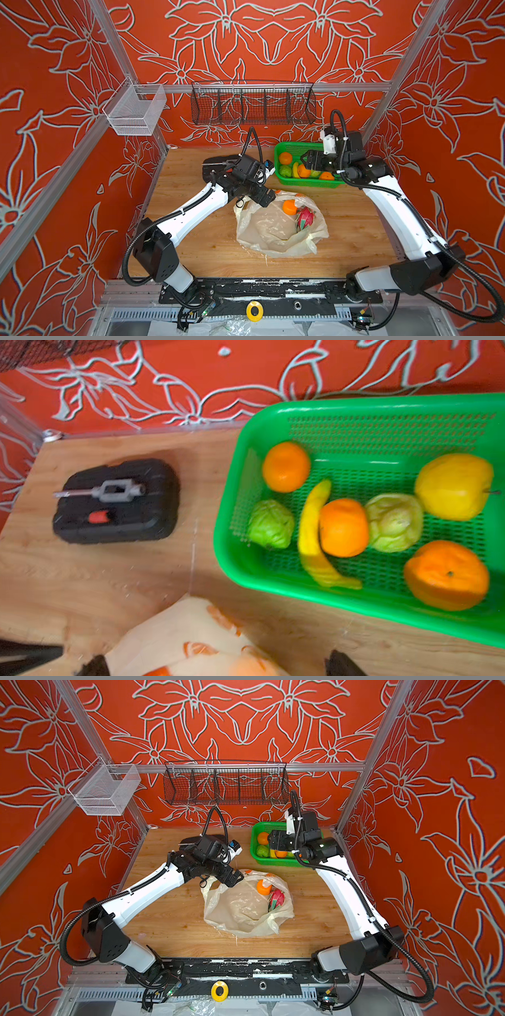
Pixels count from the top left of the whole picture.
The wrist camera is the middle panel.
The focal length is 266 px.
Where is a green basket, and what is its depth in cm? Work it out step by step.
Location: (341, 603)
Endpoints: (402, 623), (456, 395)
Size in the image = √((456 - 402)² + (623 - 395)²) = 234 px
Actual size ≈ 26.8 cm
Depth = focal length · actual size / size in the image = 266 · 26.8 / 234 = 30.5 cm
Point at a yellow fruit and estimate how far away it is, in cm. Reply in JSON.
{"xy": [454, 485], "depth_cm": 31.2}
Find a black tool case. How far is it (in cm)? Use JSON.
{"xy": [146, 516], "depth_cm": 45.2}
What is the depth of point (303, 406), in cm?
39.2
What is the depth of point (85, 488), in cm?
51.6
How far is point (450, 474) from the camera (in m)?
0.31
